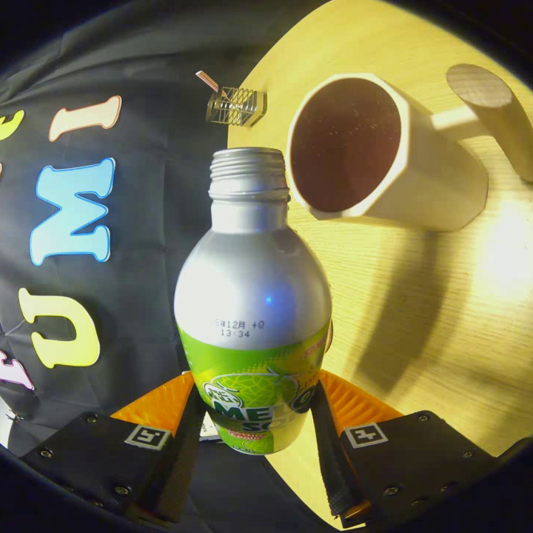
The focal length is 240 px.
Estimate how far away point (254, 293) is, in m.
0.075
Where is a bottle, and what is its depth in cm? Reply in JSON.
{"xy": [253, 291], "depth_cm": 7.5}
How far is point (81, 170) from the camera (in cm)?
52.1
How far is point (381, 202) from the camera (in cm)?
7.7
